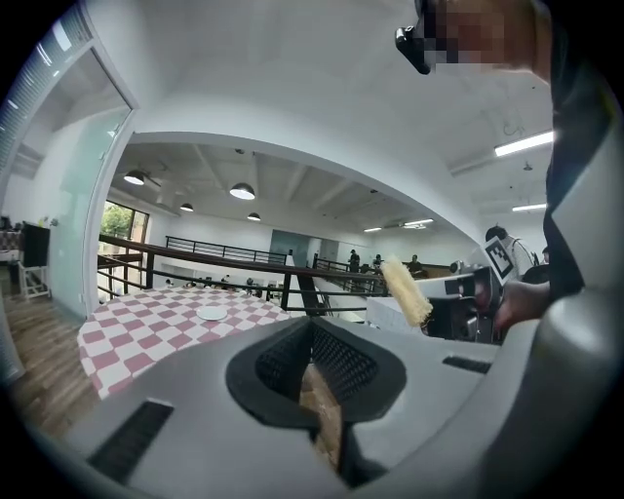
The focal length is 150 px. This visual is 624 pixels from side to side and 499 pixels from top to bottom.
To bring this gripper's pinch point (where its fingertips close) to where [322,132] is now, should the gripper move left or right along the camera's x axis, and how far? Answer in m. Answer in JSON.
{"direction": "right", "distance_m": 0.118}

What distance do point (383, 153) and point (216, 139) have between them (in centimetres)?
179.3

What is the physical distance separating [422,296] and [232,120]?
5.709ft

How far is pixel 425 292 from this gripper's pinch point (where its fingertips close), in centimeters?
15.1

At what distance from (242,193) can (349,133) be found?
2.21 meters

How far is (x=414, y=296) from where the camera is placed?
0.15 metres

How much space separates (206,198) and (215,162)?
2.09m

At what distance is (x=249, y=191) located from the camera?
8.560ft

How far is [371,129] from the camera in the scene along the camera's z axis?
1.43 metres

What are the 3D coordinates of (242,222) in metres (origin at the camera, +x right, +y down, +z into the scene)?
(-2.702, -0.936, 5.548)

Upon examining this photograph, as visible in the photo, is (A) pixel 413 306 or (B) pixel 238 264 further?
(B) pixel 238 264

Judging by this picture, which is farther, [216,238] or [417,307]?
[216,238]

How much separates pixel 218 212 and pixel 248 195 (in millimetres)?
3240

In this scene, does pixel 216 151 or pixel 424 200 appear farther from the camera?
pixel 216 151

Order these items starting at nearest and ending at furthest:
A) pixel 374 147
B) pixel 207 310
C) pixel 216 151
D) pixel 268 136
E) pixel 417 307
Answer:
pixel 417 307 → pixel 207 310 → pixel 268 136 → pixel 374 147 → pixel 216 151

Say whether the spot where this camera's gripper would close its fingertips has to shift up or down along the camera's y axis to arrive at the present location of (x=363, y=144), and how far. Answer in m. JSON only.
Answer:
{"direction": "up", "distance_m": 1.178}

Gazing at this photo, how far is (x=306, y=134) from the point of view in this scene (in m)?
1.22

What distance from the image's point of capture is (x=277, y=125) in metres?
1.14

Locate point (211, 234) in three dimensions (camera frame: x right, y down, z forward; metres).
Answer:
(-3.963, -0.467, 5.257)

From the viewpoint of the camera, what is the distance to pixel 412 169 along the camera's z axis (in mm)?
1595

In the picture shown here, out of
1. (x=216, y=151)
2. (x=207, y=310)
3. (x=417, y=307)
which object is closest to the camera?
(x=417, y=307)

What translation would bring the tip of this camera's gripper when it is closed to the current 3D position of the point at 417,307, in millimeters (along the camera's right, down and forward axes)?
(116, 17, 29)

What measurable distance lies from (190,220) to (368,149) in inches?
255.50

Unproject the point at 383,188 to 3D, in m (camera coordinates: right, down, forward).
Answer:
(0.835, -0.651, 1.499)

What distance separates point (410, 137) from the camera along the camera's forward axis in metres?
1.60

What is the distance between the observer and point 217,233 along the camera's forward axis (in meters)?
5.33

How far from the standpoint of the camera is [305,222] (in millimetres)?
5765
